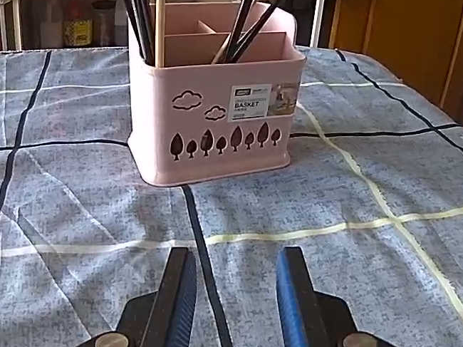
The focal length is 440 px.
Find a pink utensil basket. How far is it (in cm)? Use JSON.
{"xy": [203, 119], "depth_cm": 37.1}
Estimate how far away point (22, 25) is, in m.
1.240
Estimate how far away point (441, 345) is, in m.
0.248
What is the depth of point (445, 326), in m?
0.262
